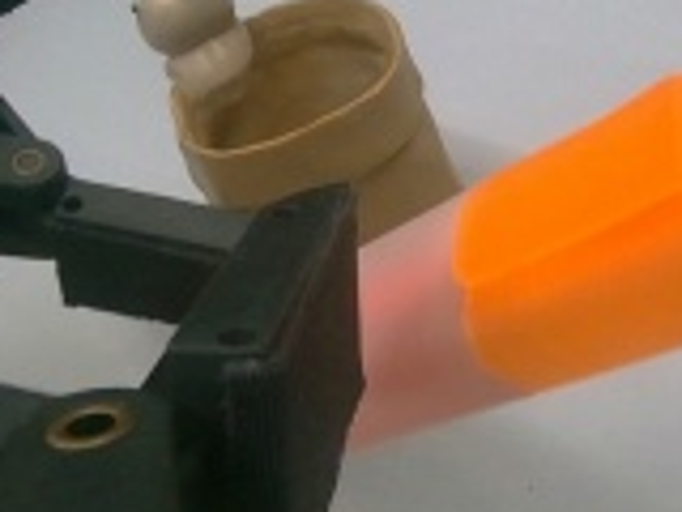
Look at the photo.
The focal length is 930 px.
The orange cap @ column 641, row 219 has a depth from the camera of 0.078 m.
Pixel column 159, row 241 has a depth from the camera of 0.143 m.
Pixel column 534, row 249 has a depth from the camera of 0.087 m.
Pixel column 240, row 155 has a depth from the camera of 0.230 m.
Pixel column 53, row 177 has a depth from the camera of 0.147 m.
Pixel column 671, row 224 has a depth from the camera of 0.076 m.
